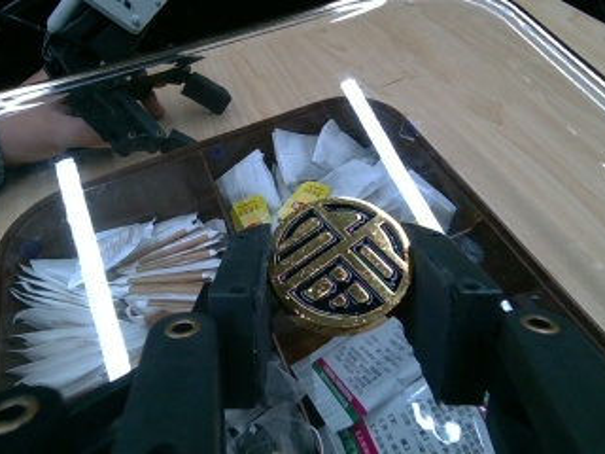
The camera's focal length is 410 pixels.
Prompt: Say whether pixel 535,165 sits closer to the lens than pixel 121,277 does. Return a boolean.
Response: False

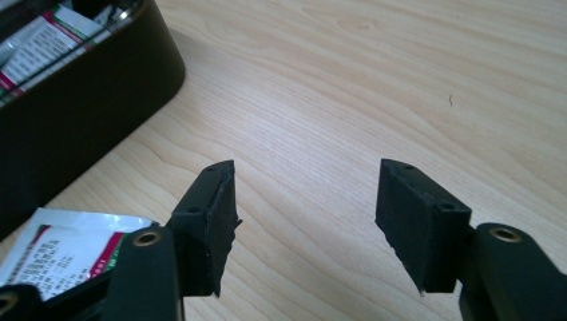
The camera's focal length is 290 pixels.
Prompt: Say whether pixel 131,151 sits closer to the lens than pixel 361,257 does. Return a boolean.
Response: False

